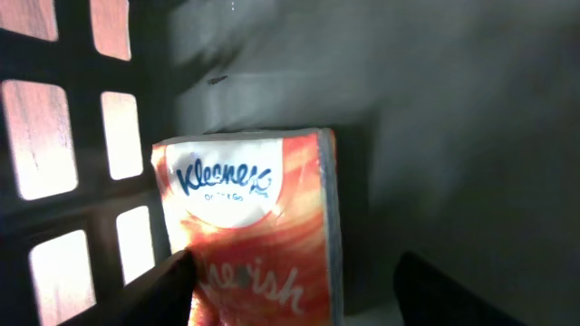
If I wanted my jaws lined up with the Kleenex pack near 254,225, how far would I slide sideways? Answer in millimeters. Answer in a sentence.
To be in line with the Kleenex pack near 254,225, the fingertips should slide 9 mm left.

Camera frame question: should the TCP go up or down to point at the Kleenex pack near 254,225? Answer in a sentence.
In my own camera frame, to point at the Kleenex pack near 254,225 I have to go up.

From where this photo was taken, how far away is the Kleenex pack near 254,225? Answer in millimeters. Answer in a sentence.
Along the camera's viewing axis, the Kleenex pack near 254,225 is 77 mm out.

